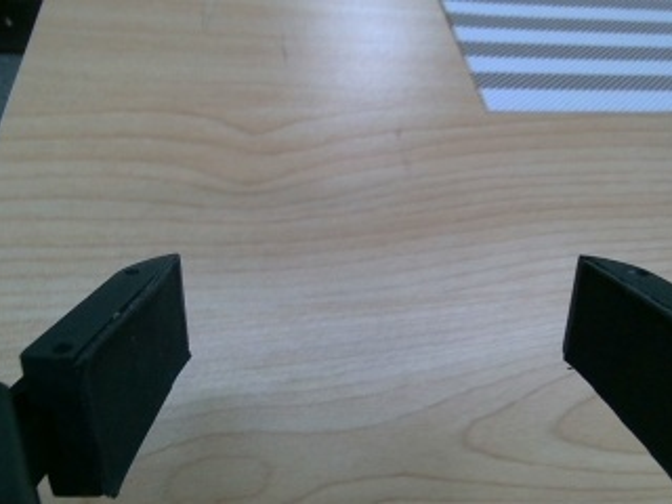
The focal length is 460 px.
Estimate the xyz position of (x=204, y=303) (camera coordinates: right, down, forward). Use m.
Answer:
(-0.040, 0.016, 0.137)

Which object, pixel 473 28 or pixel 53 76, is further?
pixel 473 28

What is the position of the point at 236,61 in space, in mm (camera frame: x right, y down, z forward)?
(-43, -81, 194)

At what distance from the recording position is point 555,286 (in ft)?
0.507

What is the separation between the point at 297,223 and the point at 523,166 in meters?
0.095

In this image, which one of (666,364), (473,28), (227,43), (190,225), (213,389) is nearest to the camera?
(666,364)

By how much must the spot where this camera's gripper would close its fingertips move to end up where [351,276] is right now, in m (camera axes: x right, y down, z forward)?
(-0.005, 0.000, 0.034)

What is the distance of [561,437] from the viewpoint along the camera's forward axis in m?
0.129

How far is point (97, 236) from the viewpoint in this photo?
145 millimetres

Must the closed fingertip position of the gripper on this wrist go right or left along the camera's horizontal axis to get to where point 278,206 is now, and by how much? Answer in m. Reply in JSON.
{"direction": "left", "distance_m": 0.030}

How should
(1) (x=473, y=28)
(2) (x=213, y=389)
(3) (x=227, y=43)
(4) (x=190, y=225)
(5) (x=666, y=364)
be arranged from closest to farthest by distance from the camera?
(5) (x=666, y=364) → (2) (x=213, y=389) → (4) (x=190, y=225) → (3) (x=227, y=43) → (1) (x=473, y=28)

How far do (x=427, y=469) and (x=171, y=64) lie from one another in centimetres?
17.8

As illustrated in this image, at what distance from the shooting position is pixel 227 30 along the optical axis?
20.4 centimetres

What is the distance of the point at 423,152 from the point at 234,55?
92 millimetres

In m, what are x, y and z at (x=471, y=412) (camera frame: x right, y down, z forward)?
(0.039, 0.046, 0.130)

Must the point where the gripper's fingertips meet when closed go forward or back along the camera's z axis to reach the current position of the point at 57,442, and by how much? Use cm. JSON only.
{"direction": "back", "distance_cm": 5.1}

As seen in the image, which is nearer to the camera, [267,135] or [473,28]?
[267,135]

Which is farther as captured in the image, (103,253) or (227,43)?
(227,43)

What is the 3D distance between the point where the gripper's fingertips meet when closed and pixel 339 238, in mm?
43

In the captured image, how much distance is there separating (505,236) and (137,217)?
0.127 m

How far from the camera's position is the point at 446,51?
215 mm

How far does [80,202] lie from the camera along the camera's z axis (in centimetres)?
15.0

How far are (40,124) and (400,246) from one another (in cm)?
13.7

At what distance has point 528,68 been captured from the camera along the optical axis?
21.5cm

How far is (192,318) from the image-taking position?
134 mm

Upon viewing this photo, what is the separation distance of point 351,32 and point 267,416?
0.176m

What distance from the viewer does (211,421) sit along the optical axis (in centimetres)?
12.1
